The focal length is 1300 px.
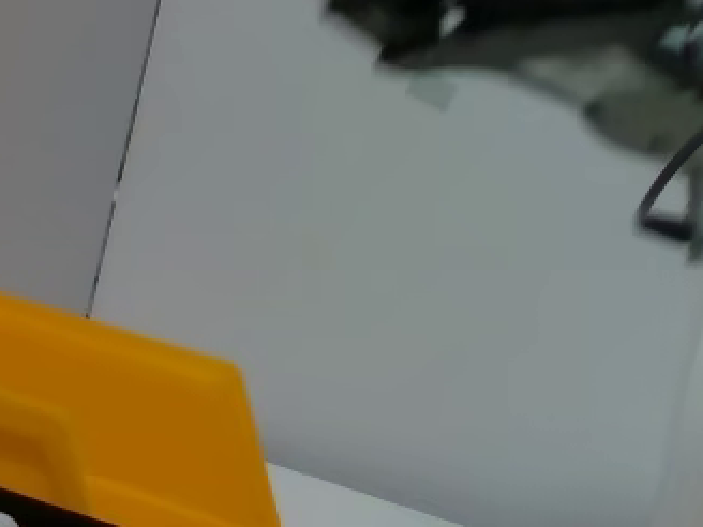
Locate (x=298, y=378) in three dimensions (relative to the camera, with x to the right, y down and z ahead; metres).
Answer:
(-0.035, 0.077, 0.876)

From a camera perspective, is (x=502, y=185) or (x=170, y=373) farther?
(x=502, y=185)

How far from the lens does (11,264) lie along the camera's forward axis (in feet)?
2.594

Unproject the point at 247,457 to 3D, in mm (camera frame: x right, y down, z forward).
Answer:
(-41, 77, 520)

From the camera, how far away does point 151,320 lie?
90.1 cm

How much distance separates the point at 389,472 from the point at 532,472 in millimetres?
94

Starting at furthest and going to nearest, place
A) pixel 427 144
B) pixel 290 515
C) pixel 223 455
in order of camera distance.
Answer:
1. pixel 427 144
2. pixel 290 515
3. pixel 223 455

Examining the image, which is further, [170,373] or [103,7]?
[103,7]

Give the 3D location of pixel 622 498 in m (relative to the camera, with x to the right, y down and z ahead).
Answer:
(0.170, 0.147, 0.823)

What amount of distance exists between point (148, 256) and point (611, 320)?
0.316m

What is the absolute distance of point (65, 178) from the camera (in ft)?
2.720

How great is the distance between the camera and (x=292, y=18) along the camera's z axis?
34.57 inches

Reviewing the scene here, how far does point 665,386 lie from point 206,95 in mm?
360

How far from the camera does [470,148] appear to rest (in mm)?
848

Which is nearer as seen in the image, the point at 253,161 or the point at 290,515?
the point at 290,515

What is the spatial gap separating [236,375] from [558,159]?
37.7 cm

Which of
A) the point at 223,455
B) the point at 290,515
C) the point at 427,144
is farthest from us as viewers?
the point at 427,144

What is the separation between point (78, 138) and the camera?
0.832m

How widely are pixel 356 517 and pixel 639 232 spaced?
25.0cm

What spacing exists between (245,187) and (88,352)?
0.364 meters

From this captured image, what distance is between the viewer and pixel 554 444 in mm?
834

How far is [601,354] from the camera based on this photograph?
2.715ft

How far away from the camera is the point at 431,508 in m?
0.853
